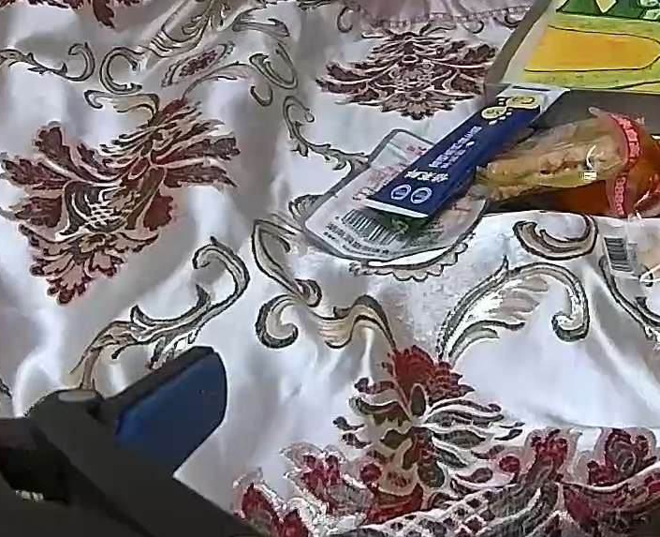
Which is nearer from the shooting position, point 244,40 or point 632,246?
point 632,246

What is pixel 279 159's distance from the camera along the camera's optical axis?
0.454 meters

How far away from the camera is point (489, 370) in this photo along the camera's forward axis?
0.288 metres

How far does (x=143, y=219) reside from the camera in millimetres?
367

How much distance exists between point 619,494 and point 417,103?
37.6cm

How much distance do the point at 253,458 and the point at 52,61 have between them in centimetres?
38.5

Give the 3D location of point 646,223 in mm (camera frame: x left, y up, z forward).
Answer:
(-168, 22, 343)

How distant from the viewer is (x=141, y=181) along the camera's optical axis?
0.404m

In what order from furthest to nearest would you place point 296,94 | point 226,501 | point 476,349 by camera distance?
point 296,94, point 476,349, point 226,501

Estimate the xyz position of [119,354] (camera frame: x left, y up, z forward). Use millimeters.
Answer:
(87, -36, 275)

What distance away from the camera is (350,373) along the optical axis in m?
0.267

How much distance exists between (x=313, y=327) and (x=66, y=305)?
4.98 inches

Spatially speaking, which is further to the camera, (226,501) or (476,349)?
(476,349)

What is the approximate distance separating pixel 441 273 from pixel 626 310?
0.086 metres

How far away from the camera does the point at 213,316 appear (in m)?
0.299

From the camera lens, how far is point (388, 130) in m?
0.496

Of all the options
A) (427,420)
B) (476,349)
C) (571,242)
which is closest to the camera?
(427,420)

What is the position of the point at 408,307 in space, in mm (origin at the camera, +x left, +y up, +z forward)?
(-34, -17, 302)

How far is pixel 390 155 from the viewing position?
17.75 inches

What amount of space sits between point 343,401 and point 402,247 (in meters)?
0.137

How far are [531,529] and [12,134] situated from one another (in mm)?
373

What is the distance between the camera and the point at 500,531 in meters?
0.222

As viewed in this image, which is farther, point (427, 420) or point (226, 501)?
point (427, 420)
